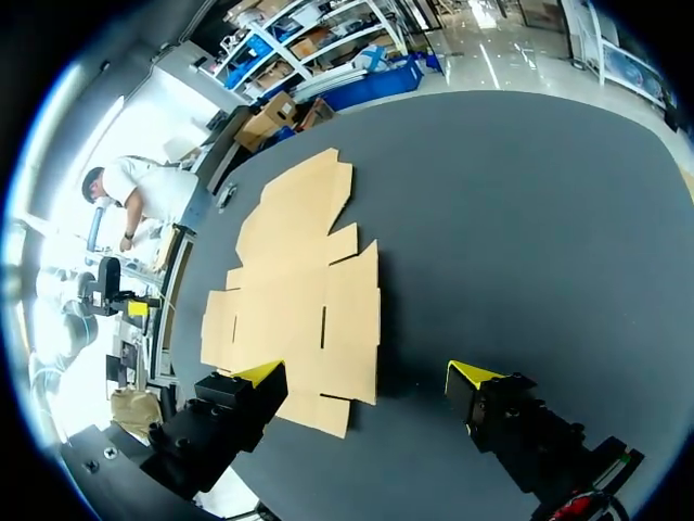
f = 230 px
Prompt: what's the real distance the spot at pixel [505, 450] to the spot at pixel [267, 131]
Use cm. Just the number.
Response: 215.3

Prompt: What depth does the camera see the spot at pixel [505, 450] at in cm? Just the number.
Response: 4.4

Prompt: Find which of the spot at pixel [215, 316] and the spot at pixel [422, 139] lies farther from the camera.
Response: spot at pixel [215, 316]

Prompt: The spot at pixel [508, 190] farther than the spot at pixel [530, 357] by in cm? Just the number.
Response: 4.7

Prompt: Figure out whether the spot at pixel [267, 131] or the spot at pixel [460, 382] is nearer the camera.
Response: spot at pixel [460, 382]

Prompt: Now find how far the spot at pixel [460, 382] is from the spot at pixel [508, 190]. Use cm. Just the number.
Response: 18.8

